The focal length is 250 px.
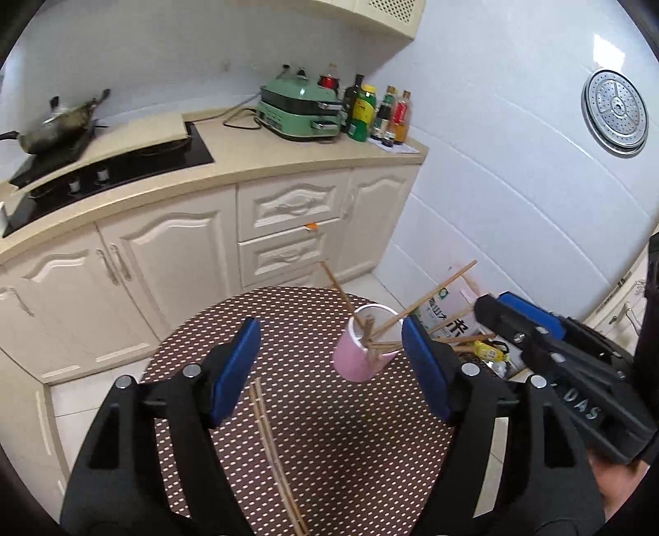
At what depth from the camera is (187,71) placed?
2.314 feet

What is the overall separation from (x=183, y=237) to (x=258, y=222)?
24.2cm

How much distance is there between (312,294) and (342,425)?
0.247 m

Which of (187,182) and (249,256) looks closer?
(187,182)

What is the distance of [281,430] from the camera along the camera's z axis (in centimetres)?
28.6

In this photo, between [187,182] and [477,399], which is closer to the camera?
[477,399]

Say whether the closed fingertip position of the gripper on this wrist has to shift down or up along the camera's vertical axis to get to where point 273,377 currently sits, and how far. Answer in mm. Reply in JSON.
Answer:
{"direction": "down", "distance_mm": 150}

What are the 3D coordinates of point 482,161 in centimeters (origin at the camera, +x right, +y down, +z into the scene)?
(59.0, -35.8, 81.8)

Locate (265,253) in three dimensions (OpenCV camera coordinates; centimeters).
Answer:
(-22.8, -0.1, 88.0)

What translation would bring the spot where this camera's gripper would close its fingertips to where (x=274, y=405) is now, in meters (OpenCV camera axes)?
(-0.079, 0.182, 0.183)

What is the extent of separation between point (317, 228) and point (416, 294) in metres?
0.696

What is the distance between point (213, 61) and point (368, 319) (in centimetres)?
109.8

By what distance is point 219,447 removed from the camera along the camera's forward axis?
0.245m

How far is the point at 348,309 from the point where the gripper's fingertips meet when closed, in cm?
34.4

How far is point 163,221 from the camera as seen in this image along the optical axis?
0.556 metres

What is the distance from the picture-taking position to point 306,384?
34.6 cm

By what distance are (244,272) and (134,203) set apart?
0.481m

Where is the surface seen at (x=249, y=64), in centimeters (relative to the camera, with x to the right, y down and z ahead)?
(-34.8, -81.6, 83.0)

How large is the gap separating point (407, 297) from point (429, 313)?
1.106ft

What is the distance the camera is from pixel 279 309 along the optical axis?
437mm

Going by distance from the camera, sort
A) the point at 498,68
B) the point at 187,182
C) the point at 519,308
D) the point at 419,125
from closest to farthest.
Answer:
the point at 519,308 → the point at 187,182 → the point at 498,68 → the point at 419,125

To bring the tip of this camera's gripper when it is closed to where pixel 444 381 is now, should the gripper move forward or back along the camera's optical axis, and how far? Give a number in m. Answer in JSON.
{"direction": "back", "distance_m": 0.060}

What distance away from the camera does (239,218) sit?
0.711m

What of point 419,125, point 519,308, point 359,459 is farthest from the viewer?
point 419,125

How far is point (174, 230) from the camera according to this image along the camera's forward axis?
23.39 inches

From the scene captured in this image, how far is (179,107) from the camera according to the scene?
79.4 cm
